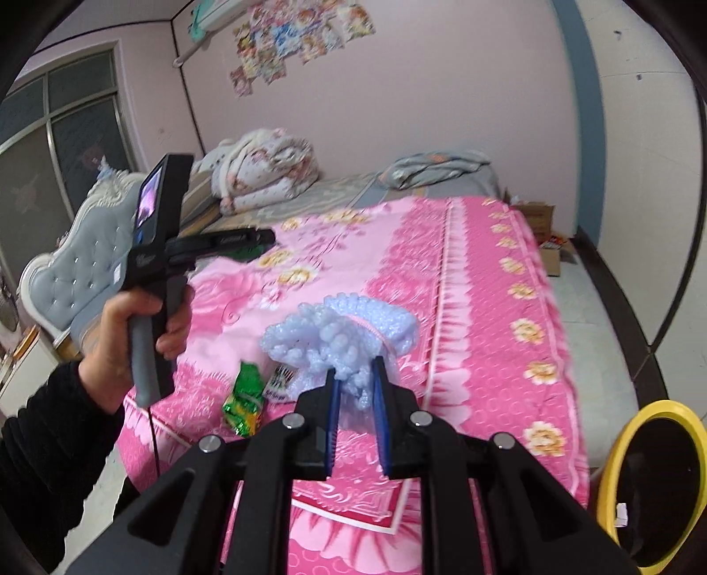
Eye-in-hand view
The distance from the camera to pixel x=537, y=130 is 1095mm.
Seen from the camera, pixel x=352, y=122 lies at a depth of 1533mm.
The segment joining pixel x=559, y=276 and pixel x=150, y=445 has a length of 1790mm.
The distance from the camera to pixel x=150, y=445 is 275mm.
